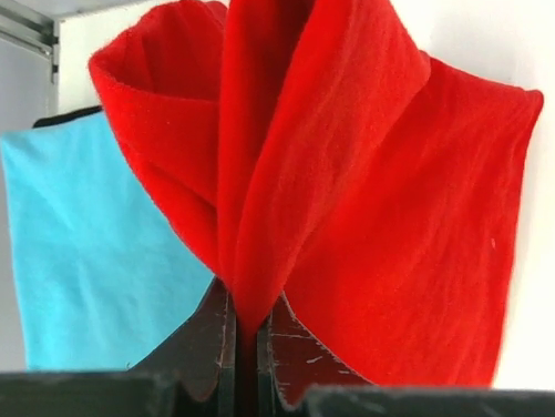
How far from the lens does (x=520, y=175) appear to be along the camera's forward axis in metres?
0.310

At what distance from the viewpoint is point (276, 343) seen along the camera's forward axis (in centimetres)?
9.1

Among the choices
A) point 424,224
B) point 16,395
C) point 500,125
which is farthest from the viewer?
point 500,125

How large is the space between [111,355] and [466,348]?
0.223m

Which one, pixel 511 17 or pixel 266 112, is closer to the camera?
pixel 266 112

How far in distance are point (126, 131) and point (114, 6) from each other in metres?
0.379

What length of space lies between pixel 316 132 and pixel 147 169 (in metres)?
0.048

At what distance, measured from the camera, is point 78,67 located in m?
0.460

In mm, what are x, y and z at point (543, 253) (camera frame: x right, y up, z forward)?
(167, -29, 310)

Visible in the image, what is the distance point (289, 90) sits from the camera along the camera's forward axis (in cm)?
12.5

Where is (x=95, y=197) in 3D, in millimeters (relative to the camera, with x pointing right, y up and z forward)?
(-122, 7, 313)

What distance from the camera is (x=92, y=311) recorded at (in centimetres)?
31.5

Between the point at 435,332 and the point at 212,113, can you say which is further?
the point at 435,332

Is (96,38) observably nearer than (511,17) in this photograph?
No

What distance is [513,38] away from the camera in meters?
0.321

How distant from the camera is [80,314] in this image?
12.55 inches

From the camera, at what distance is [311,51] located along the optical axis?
0.413ft

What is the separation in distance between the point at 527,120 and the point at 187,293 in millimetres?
234

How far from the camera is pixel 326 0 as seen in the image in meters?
0.126

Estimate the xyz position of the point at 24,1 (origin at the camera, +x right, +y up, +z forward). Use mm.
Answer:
(-245, 200, 453)

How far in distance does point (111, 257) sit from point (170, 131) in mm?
203

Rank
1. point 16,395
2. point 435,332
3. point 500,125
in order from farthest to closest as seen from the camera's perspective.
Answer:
point 500,125, point 435,332, point 16,395

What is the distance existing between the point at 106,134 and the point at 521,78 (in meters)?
0.270
